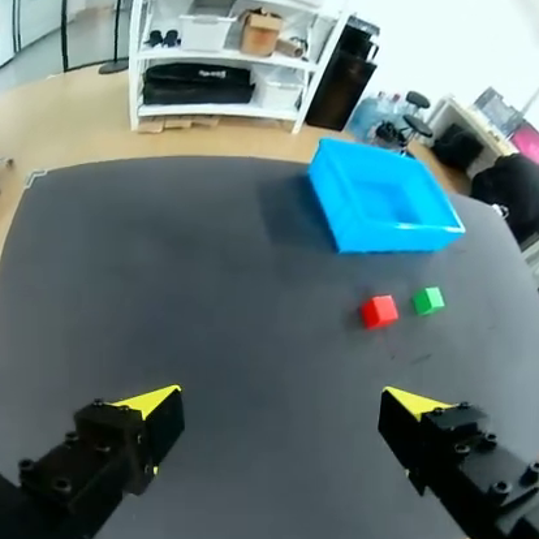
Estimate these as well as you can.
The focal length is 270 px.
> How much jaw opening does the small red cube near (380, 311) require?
The real width of the small red cube near (380, 311) is roughly 44 mm.
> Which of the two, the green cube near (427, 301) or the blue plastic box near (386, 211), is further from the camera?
As for the green cube near (427, 301) and the blue plastic box near (386, 211), the farther away is the blue plastic box.
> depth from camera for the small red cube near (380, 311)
From the look of it, the small red cube near (380, 311) is 298 mm from the camera.
